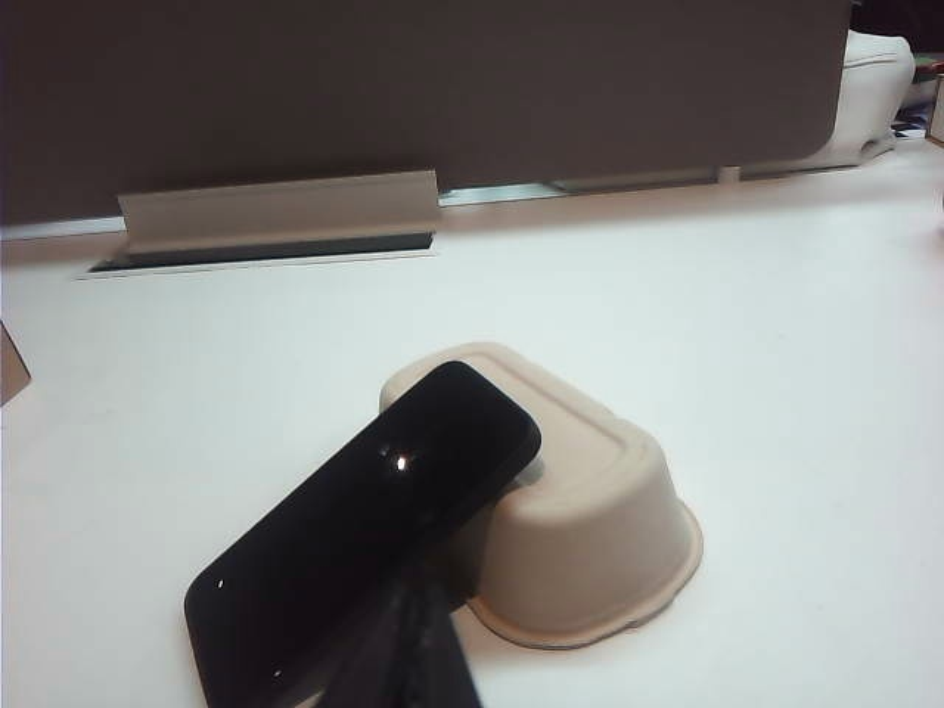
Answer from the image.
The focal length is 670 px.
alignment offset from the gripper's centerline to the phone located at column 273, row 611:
Left 7.5 cm, down 14.5 cm.
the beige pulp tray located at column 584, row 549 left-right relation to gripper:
Right.
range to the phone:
26.7 cm.
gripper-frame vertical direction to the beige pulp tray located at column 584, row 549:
Down.
